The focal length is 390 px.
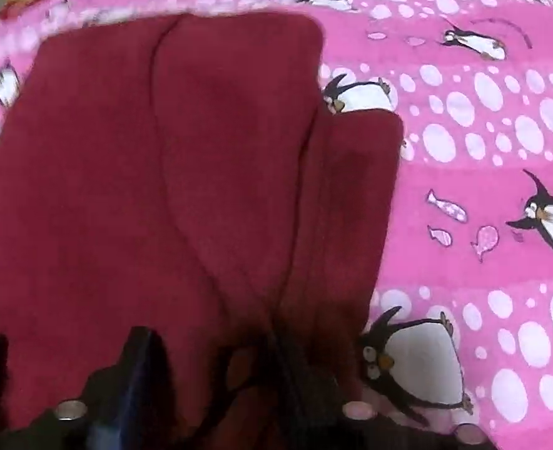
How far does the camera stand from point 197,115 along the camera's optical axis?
0.473ft

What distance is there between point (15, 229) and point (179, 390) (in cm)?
11.3

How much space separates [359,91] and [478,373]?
0.542 feet

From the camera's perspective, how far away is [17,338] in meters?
0.129

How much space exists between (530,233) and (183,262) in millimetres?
172

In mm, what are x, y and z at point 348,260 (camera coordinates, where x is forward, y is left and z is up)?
(138, -27, -13)

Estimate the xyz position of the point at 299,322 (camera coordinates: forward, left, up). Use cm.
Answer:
(12.4, -0.8, -3.2)

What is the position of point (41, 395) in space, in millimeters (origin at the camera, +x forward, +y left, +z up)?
(116, 88, -66)

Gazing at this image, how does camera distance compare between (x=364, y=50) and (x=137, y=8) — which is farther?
(x=137, y=8)

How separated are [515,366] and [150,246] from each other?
0.542 ft

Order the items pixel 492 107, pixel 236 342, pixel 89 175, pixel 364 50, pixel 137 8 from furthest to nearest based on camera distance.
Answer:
pixel 137 8, pixel 364 50, pixel 492 107, pixel 89 175, pixel 236 342

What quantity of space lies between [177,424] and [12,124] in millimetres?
186

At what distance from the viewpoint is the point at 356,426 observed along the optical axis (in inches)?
2.68

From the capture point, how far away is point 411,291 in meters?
0.168

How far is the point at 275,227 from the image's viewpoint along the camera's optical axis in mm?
132

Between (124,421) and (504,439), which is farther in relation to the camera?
(504,439)

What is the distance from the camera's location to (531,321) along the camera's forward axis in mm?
150

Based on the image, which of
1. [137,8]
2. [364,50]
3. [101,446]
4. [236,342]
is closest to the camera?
[101,446]

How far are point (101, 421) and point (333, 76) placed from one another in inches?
8.54

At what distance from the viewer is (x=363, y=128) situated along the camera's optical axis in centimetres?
16.8

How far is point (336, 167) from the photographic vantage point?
152mm

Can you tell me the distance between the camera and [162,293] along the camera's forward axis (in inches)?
4.97

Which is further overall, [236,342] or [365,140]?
[365,140]
